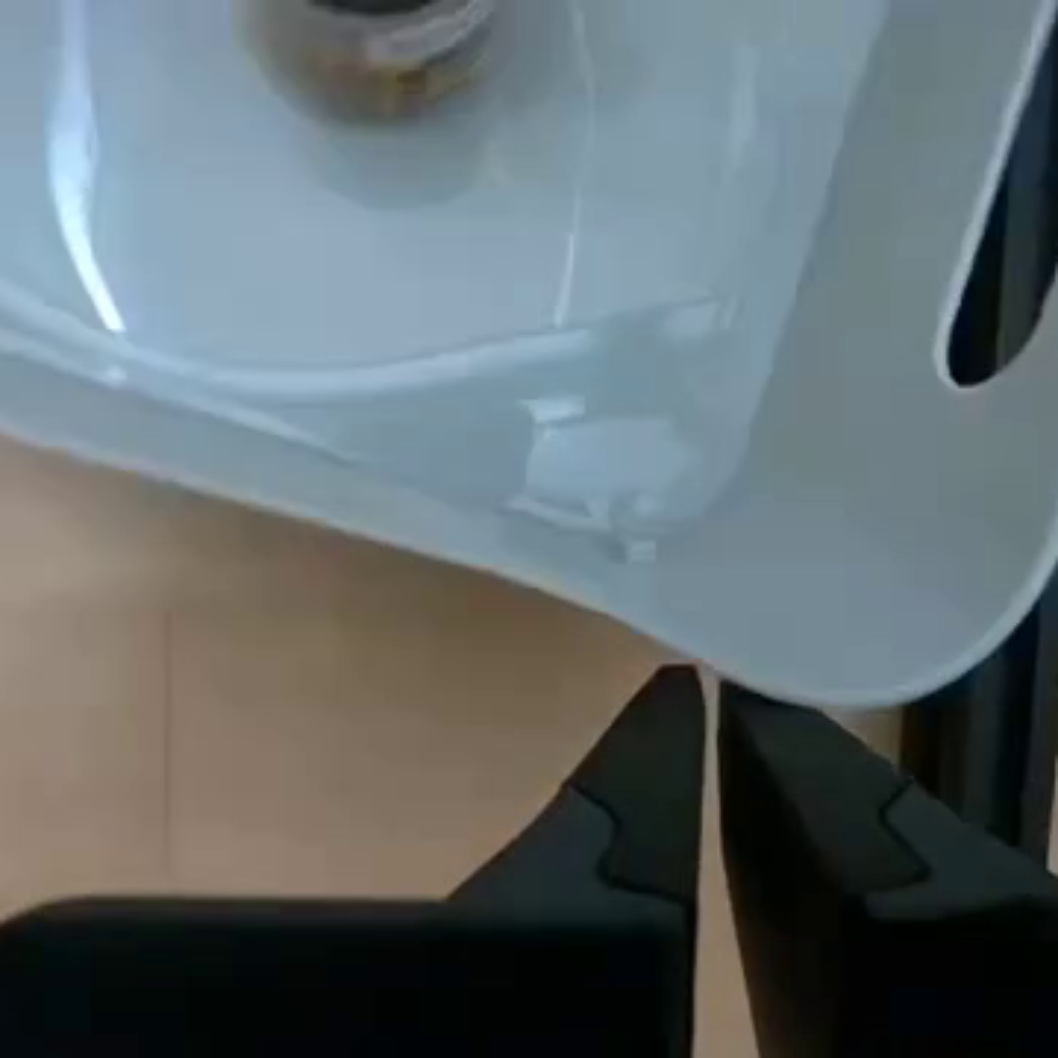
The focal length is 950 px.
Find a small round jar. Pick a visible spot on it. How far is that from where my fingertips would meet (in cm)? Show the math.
Where the fingertips would meet: pixel (703, 691), depth ≈ 10.9 cm
Small round jar: pixel (383, 57), depth ≈ 14.4 cm
Ahead = object depth − fingertip depth = 14.4 − 10.9 = 3.5 cm
Right of the fingertips ≈ -4.5 cm
Down from the fingertips ≈ -9.0 cm
Total distance = √(ahead² + right² + down²) = √(3.5² + (-4.5)² + (-9.0)²) = 10.7 cm
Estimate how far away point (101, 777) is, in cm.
15.4
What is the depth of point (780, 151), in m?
0.162
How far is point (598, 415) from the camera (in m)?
0.162
